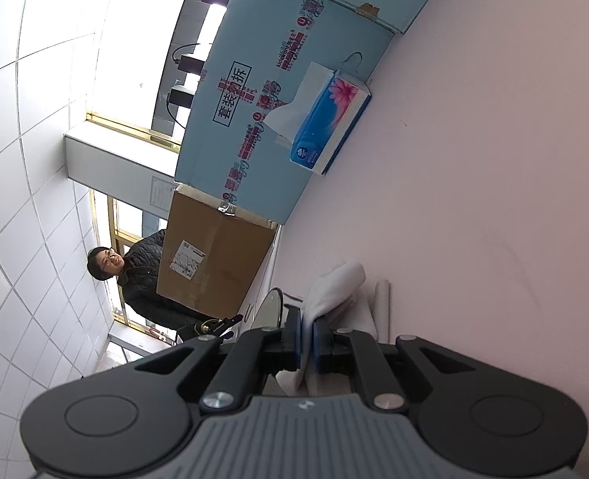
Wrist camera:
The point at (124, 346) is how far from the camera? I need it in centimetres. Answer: 471.0 cm
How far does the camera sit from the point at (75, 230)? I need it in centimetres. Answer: 279.8 cm
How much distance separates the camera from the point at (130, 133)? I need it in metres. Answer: 2.397 m
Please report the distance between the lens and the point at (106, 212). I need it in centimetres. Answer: 324.7 cm
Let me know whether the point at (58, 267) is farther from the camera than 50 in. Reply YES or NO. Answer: YES
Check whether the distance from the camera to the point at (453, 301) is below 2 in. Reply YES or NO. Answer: NO
